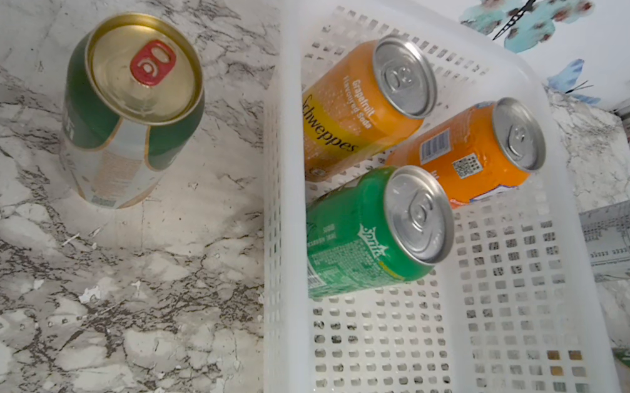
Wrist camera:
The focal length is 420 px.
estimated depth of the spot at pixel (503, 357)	37cm
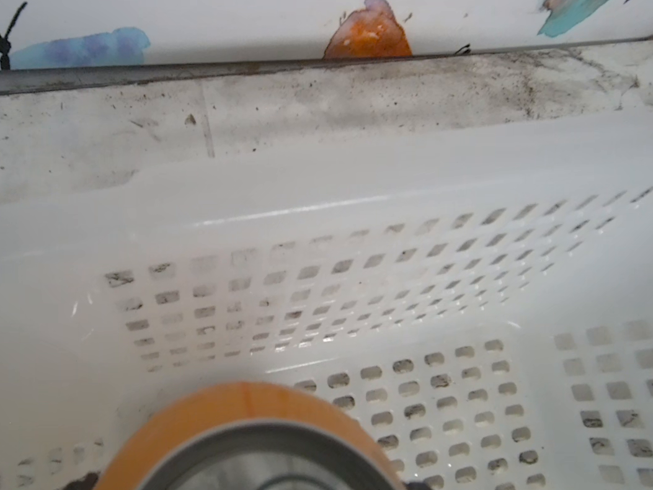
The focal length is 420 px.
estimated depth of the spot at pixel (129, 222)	8cm
